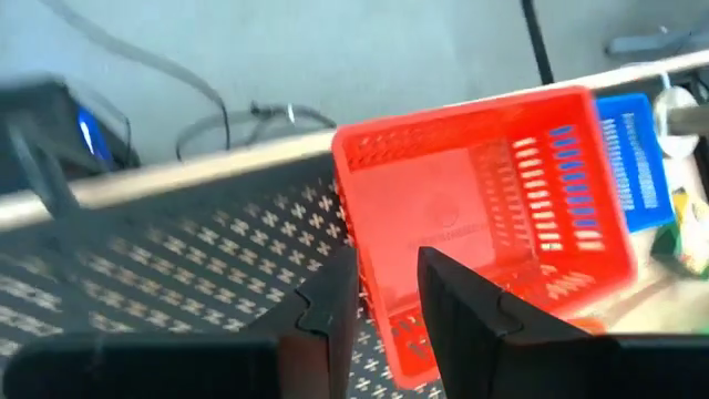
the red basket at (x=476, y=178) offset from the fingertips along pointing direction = 5.2 inches.
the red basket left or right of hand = Right.
